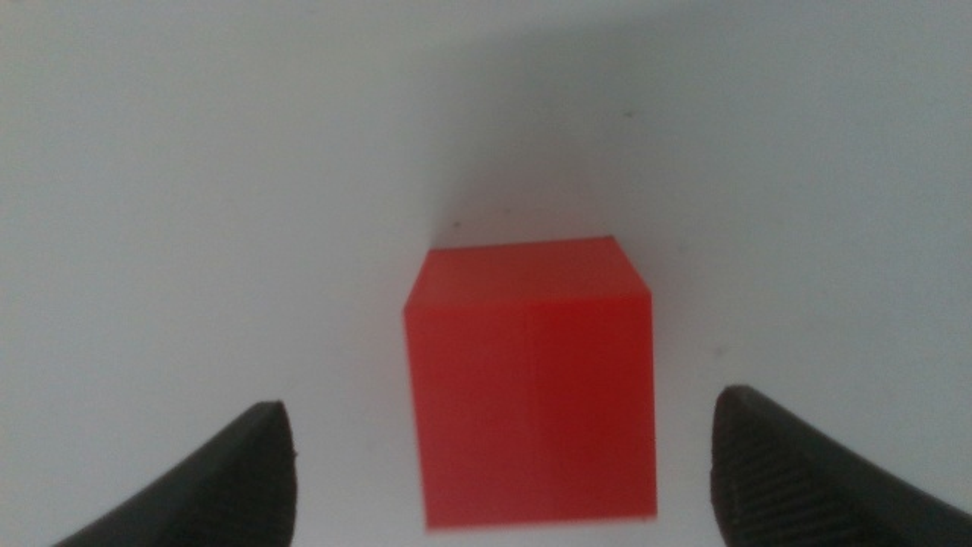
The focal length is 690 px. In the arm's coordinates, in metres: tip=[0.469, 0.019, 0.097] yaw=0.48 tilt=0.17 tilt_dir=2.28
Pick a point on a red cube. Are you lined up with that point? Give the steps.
Red cube: at (529, 385)
Where the gripper would land: (515, 394)
Offset right in the image ≈ 0.002 m
Offset up in the image ≈ 0.002 m
Image right, in the arm's axes = (cos(yaw), sin(yaw)) = (cos(0.48), sin(0.48)) = (0.887, 0.462)
Image up, in the arm's axes = (-sin(yaw), cos(yaw)) = (-0.462, 0.887)
Move = offset right · image right + offset up · image up = 0.002 · (0.887, 0.462) + 0.002 · (-0.462, 0.887) = (0.001, 0.003) m
Goal = tip + move = (0.469, 0.019) + (0.001, 0.003) = (0.470, 0.022) m
Distance to move = √(0.001² + 0.003²) = 0.003 m
Lined up (within 0.02 m)? 0.003 < 0.02, so yes
